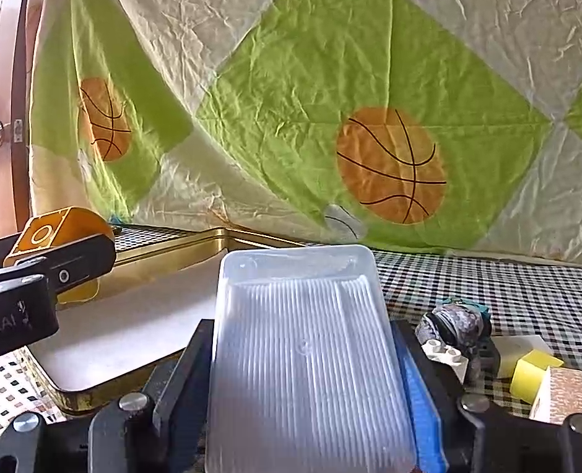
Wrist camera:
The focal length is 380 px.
how much further back is the spot at (x=525, y=353) compared to the block at (x=59, y=231) 7.1 centimetres
From where the camera stands, is the spot at (x=446, y=399) or the tin at (x=149, y=342) closer? the spot at (x=446, y=399)
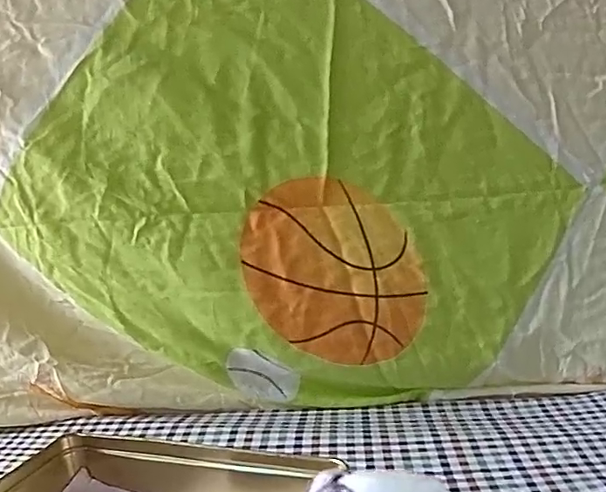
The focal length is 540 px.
how much further back is the wrinkled cotton-looking sheet at (x=313, y=86) compared to the shiny gold metal tin at (x=191, y=465) 13.2 centimetres
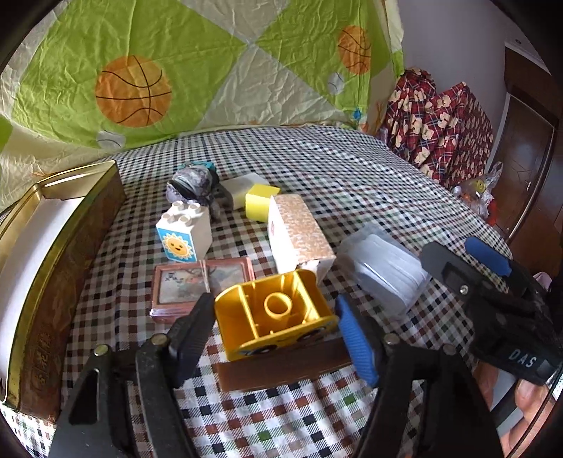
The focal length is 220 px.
how much further back is the spot at (x=419, y=146) compared to the table at (x=352, y=169) 27.6 centimetres
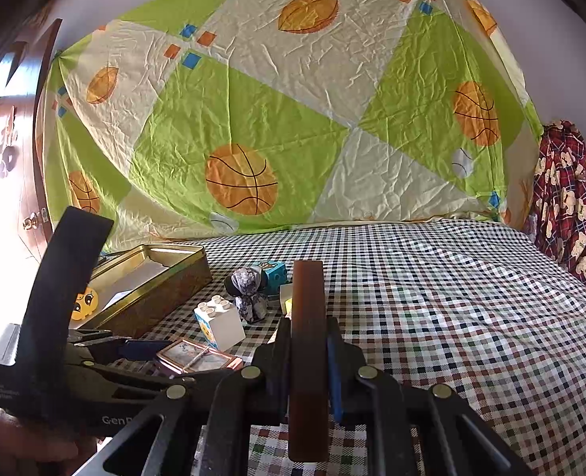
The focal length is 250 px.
how much further back is the basketball-print sheet at (x=263, y=126) compared to the brown wooden brush at (x=307, y=345) 35.9 centimetres
